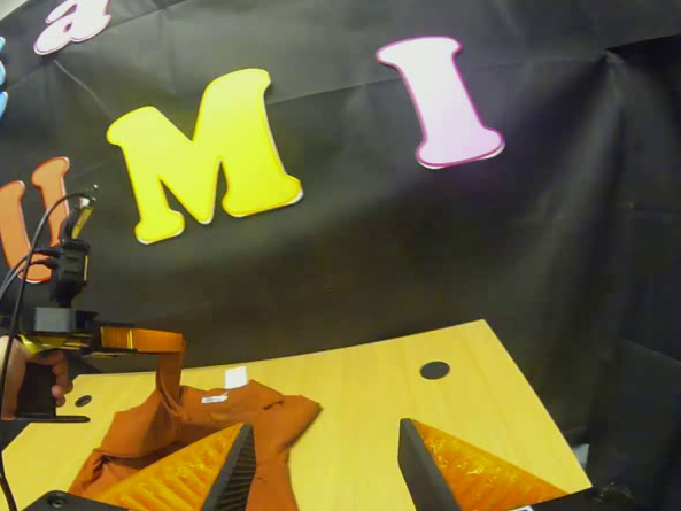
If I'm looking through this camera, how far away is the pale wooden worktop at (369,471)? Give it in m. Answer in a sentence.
Looking through the camera, the pale wooden worktop at (369,471) is about 0.417 m away.
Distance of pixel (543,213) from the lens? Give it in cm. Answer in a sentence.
Measured from the camera, pixel (543,213) is 69.0 cm away.
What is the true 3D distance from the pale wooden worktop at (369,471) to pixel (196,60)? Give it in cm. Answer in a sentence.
The distance separating the pale wooden worktop at (369,471) and pixel (196,60) is roughly 86.8 cm.
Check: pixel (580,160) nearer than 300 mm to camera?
no
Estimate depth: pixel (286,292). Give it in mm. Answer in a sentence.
Pixel (286,292) has a depth from the camera of 729 mm.
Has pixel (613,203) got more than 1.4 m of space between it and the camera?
no
